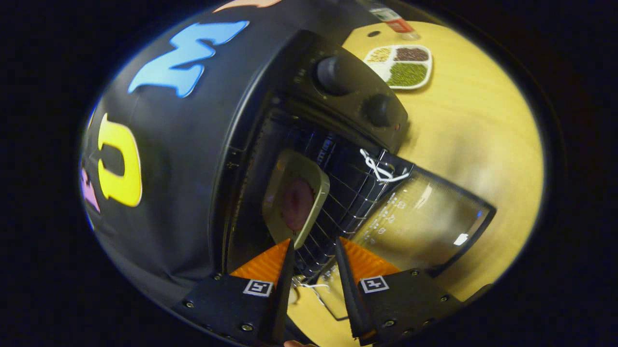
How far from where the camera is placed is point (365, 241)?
0.547 ft

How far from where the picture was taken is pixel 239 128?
0.288 feet

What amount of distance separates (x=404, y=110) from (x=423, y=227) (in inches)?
6.11

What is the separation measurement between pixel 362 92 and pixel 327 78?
4.4 centimetres

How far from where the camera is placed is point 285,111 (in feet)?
0.326

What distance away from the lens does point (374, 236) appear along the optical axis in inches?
6.26

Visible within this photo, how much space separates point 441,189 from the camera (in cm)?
10.6

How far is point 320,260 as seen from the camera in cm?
18.2

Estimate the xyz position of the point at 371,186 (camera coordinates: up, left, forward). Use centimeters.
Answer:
(-1.4, -6.3, 14.9)

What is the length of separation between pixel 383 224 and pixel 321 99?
0.157 m

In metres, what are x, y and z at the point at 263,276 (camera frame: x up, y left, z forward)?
(-0.077, 0.030, 0.077)

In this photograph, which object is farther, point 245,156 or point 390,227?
point 390,227

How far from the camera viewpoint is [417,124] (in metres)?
0.166

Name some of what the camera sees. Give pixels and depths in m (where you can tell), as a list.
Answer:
- pale plate (316, 193)
- bottle (391, 14)
- black electric oven (241, 159): 0.098 m
- wire rack (347, 193)

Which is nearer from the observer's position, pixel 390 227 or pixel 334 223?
pixel 390 227

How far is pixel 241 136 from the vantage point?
0.297 feet

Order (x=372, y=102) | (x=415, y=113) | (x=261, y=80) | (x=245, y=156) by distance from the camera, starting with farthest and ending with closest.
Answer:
(x=415, y=113) > (x=372, y=102) > (x=245, y=156) > (x=261, y=80)

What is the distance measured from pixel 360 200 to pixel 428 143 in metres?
0.126
